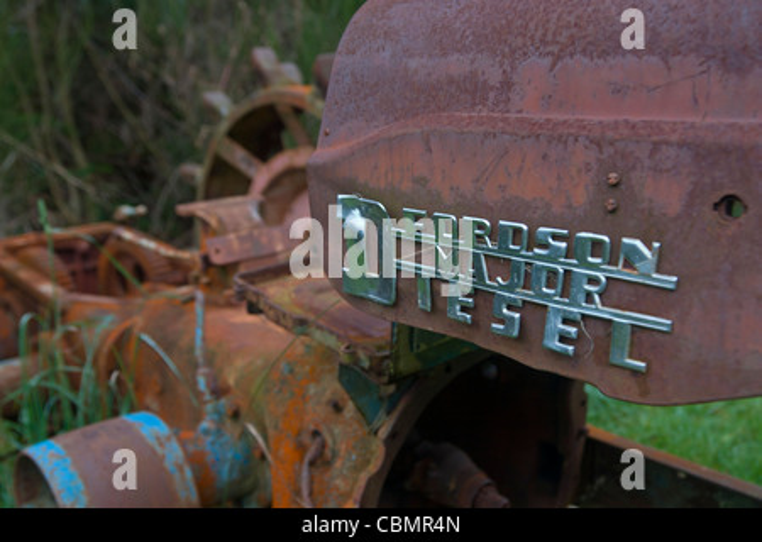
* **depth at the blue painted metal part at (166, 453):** 1.72 metres.
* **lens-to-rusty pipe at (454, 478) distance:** 1.71 metres.
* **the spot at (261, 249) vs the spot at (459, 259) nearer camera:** The spot at (459, 259).
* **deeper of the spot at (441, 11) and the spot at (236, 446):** The spot at (236, 446).
